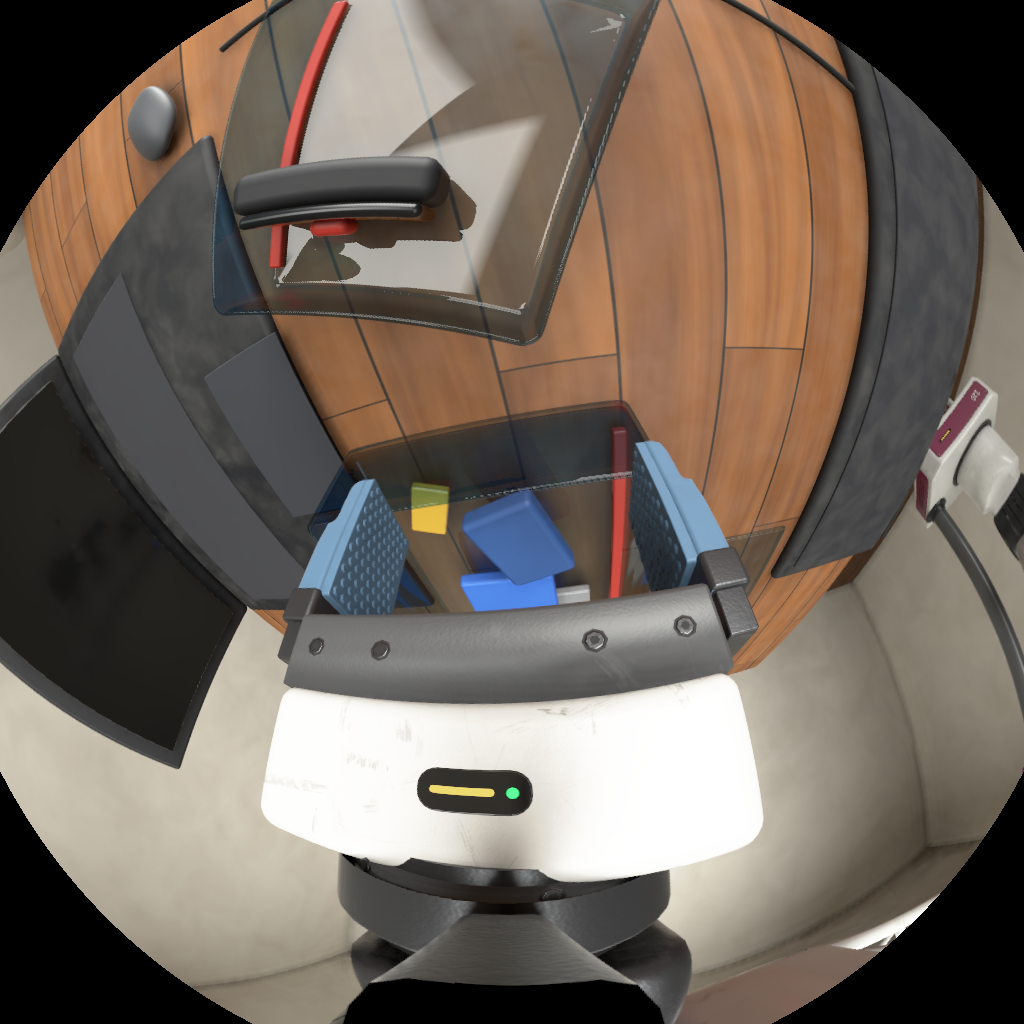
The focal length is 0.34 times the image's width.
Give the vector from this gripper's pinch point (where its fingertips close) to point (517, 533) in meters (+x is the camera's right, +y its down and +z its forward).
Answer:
(0.006, 0.021, 0.127)

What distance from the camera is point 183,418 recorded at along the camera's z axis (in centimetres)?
20.4

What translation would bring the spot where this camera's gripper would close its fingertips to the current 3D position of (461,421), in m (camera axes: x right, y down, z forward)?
(-0.034, -0.059, 0.108)

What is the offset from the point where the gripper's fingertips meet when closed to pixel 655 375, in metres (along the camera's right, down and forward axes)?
(0.100, -0.088, 0.080)

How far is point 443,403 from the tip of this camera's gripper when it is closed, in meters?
0.129

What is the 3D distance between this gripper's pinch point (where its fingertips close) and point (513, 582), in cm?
18.7

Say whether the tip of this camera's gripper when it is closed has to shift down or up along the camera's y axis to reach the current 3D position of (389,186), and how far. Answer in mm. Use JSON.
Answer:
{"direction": "up", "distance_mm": 133}

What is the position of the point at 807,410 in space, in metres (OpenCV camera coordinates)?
(0.258, -0.089, 0.215)

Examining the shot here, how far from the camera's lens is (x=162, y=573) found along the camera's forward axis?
301mm

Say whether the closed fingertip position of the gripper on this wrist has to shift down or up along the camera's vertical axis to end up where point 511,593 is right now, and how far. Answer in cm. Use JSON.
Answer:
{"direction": "down", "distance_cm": 8.5}

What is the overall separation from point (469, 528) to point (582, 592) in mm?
159

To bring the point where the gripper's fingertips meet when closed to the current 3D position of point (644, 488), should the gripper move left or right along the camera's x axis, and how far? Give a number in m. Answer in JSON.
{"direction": "right", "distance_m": 0.045}

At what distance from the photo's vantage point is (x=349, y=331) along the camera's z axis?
0.188 metres

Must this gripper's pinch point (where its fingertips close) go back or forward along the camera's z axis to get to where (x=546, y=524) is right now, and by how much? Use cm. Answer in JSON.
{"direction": "forward", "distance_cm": 12.4}

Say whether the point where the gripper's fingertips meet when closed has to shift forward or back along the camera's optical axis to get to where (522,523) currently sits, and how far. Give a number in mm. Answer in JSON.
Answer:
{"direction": "forward", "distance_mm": 119}

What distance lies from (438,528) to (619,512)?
15.5 centimetres

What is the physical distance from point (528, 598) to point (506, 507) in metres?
0.132

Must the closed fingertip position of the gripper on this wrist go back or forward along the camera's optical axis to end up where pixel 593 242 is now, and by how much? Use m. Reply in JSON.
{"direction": "forward", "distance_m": 0.021}

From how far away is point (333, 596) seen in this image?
0.089m

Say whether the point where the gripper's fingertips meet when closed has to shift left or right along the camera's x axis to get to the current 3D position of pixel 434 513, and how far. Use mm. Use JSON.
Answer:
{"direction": "left", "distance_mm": 61}
